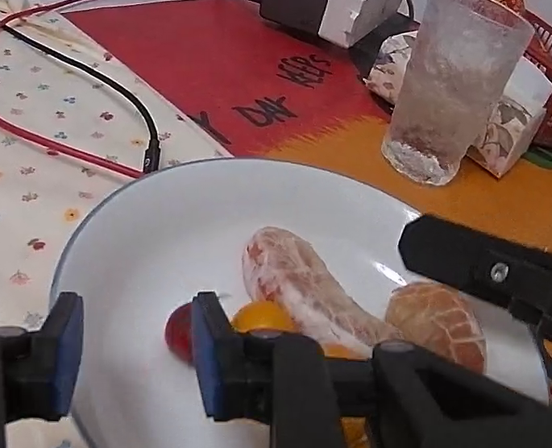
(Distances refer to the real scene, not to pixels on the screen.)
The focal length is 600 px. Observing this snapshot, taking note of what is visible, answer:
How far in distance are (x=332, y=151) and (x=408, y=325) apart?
0.565 ft

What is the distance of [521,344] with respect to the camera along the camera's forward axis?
0.258 m

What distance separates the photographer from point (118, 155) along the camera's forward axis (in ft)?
1.080

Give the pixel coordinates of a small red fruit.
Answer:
(180, 329)

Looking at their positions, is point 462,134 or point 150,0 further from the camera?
point 150,0

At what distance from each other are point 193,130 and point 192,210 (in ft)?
0.359

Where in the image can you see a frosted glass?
(448, 78)

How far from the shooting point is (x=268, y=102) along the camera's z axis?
44.2 cm

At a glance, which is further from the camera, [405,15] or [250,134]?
[405,15]

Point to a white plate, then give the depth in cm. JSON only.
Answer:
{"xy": [174, 207], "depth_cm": 26.5}

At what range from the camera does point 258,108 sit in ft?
1.413

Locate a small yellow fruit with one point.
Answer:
[260, 316]

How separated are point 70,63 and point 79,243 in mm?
200

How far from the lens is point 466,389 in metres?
0.092

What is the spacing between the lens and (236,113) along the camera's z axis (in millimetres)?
416

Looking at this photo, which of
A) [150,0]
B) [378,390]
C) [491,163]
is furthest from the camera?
[150,0]

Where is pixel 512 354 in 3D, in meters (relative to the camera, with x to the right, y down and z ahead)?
(0.111, 0.060, 0.257)

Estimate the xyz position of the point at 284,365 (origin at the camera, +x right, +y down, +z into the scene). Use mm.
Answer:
(2, 23, 98)

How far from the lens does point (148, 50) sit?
17.74 inches

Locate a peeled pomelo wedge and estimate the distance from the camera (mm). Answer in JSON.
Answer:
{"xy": [299, 284], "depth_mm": 256}

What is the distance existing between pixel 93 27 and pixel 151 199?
0.263 metres

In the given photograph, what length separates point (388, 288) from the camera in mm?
293
